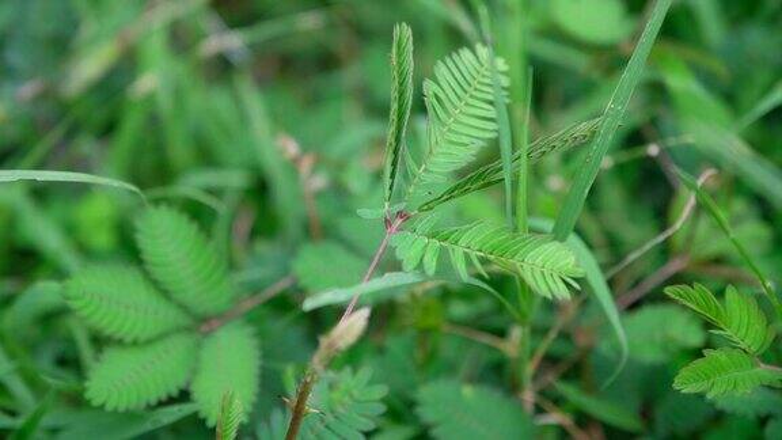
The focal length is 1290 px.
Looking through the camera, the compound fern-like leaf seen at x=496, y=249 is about 28.8 centimetres away.
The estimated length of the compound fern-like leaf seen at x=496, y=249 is 4.2 centimetres.
